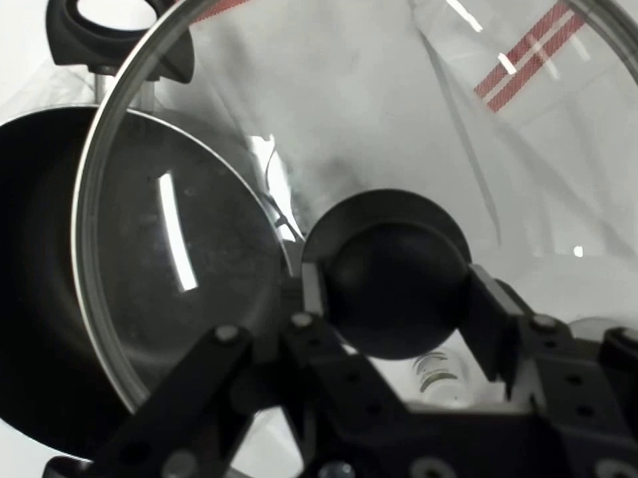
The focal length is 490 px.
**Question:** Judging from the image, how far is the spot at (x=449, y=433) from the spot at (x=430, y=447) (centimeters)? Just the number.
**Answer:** 1.5

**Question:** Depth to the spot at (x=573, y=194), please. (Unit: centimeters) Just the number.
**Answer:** 37.0

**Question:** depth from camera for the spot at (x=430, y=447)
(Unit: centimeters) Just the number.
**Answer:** 7.7

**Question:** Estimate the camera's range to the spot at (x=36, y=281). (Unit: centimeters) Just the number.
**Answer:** 38.9

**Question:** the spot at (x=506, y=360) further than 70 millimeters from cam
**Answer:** yes

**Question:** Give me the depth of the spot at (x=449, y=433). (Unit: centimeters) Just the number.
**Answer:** 9.1

